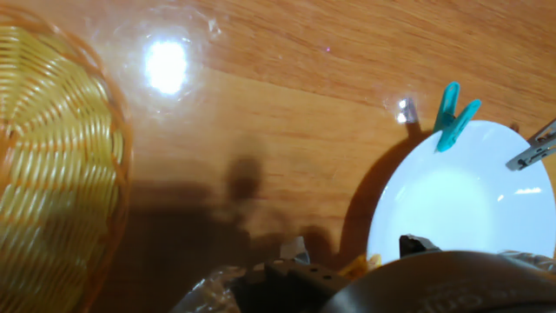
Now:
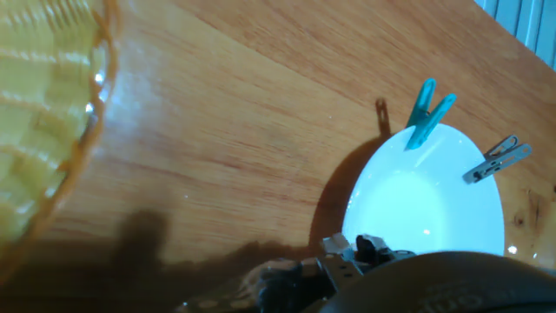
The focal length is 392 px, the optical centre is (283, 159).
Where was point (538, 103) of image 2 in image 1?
out of view
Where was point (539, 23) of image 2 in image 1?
out of view
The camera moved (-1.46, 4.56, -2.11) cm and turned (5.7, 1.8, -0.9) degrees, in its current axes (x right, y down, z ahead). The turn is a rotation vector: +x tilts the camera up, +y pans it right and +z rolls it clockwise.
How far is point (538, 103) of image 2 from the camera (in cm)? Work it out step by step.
Same point in image 1: out of view, so can't triangulate
Depth by eye: about 43.2 cm
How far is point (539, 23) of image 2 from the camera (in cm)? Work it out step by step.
Same point in image 1: out of view, so can't triangulate
Depth by eye: about 43.5 cm
